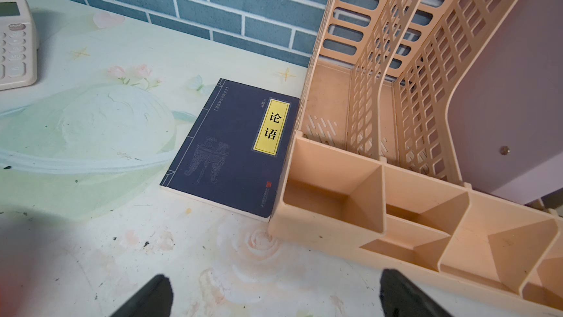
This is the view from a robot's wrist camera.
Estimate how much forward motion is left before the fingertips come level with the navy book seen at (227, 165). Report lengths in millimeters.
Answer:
about 179 millimetres
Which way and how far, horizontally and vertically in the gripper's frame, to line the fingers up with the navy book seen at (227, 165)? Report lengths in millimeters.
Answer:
56 millimetres left, 46 millimetres down
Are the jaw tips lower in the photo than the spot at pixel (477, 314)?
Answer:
no
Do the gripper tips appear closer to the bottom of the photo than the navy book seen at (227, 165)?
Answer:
yes
